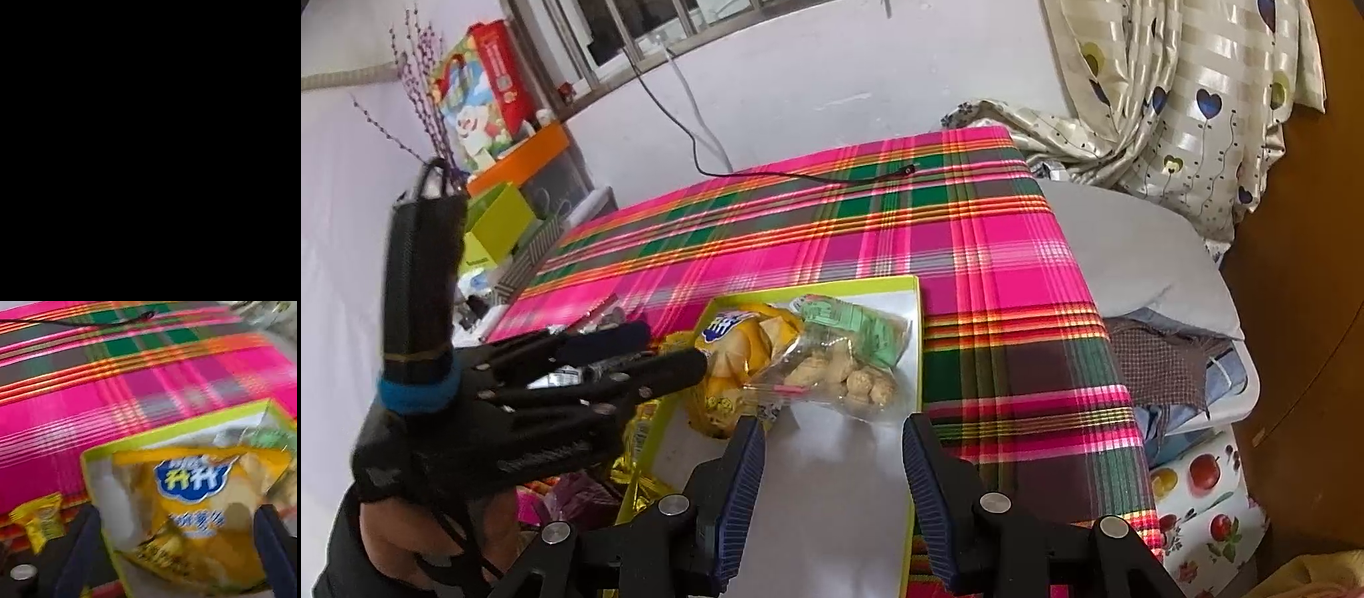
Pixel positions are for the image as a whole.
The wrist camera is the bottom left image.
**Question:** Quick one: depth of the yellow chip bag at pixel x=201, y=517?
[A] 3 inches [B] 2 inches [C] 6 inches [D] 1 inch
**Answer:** [C] 6 inches

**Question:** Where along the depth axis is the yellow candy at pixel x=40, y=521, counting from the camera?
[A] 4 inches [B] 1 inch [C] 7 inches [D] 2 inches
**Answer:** [C] 7 inches

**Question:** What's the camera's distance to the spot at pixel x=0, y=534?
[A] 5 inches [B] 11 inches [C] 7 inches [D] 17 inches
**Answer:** [C] 7 inches

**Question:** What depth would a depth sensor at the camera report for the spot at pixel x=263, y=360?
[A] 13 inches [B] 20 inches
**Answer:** [A] 13 inches

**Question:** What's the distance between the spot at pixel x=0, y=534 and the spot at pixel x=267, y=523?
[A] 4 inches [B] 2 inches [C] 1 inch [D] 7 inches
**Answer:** [D] 7 inches

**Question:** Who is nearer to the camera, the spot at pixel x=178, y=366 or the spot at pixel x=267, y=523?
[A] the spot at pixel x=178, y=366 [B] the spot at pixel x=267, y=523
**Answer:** [B] the spot at pixel x=267, y=523

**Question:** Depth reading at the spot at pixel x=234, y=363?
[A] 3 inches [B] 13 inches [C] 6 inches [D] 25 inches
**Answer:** [B] 13 inches

